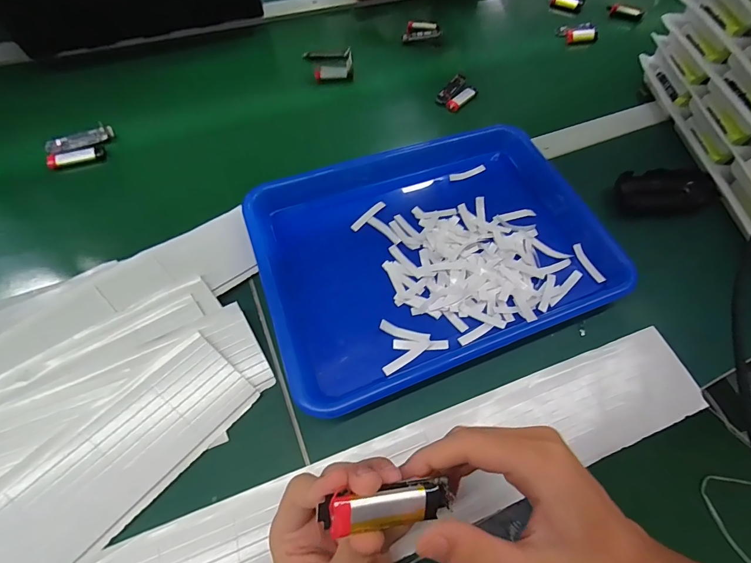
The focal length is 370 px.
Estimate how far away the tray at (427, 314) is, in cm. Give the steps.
Endpoints: (279, 350), (628, 256)
Physical size ≈ 37.8 cm
Apparent size = √((628 - 279)² + (350 - 256)²) = 361 px
Depth = focal length × physical size / apparent size = 370 × 37.8 / 361 = 38.7 cm
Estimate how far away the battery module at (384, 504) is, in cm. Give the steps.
Endpoints: (316, 519), (450, 492)
Physical size ≈ 6.8 cm
Apparent size = √((450 - 316)² + (519 - 492)²) = 137 px
Depth = focal length × physical size / apparent size = 370 × 6.8 / 137 = 18.4 cm
